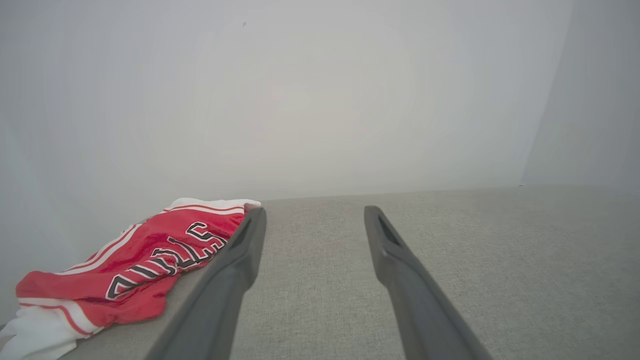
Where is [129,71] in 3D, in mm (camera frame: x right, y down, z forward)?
(-401, -217, 503)

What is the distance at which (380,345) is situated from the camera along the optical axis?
0.213m

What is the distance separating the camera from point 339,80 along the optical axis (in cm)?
55.6

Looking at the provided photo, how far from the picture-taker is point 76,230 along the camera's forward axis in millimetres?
655

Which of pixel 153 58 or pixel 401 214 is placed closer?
pixel 401 214

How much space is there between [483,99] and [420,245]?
1.651 feet

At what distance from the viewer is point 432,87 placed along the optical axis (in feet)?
1.934

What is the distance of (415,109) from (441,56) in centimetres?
13.1

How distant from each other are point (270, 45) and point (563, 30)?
28.33 inches

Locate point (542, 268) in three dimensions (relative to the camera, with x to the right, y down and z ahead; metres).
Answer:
(0.264, 0.112, 0.276)

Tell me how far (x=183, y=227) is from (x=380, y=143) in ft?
1.572

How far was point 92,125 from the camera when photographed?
0.539 meters

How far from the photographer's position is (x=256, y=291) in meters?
0.270

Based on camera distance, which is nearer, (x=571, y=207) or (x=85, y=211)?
(x=571, y=207)

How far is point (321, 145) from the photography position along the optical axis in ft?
1.999

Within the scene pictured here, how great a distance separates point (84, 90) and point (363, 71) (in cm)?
61.7

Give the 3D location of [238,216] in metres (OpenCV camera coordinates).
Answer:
(-0.118, 0.063, 0.359)

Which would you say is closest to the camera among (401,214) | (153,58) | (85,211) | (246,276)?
(246,276)

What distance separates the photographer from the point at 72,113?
523 mm

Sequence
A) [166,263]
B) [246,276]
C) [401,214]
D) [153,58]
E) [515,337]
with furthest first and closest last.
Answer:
[153,58], [401,214], [166,263], [515,337], [246,276]

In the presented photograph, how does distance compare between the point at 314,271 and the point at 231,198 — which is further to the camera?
the point at 231,198

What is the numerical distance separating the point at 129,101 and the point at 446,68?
28.73 inches

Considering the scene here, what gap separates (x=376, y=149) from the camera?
2.072 feet
